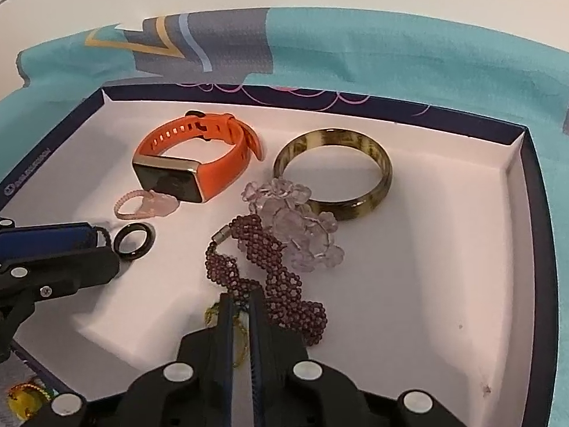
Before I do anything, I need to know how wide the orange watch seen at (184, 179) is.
6.5 cm
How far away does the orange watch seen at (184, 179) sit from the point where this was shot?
17.7 cm
